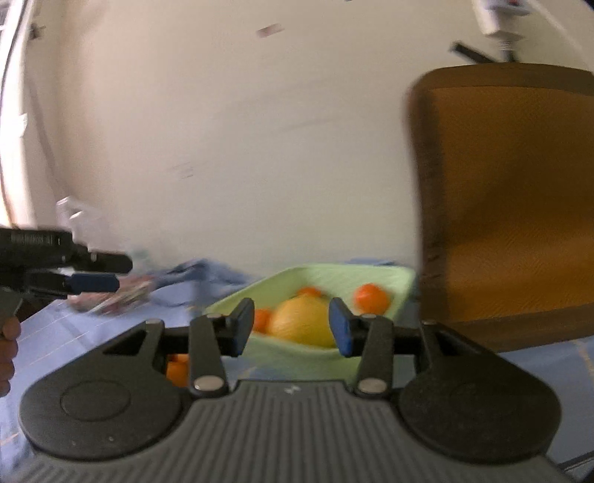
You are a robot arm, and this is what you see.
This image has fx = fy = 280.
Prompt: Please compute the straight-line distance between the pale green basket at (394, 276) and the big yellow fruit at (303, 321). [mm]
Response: 129

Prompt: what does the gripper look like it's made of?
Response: Black plastic, mostly

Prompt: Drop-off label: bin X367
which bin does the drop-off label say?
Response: X367

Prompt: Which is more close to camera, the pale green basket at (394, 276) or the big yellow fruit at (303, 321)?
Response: big yellow fruit

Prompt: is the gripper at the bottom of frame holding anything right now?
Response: No, its jaws are open and nothing is gripped between them.

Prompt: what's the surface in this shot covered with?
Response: It's covered with a bluish cloth.

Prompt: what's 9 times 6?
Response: 54

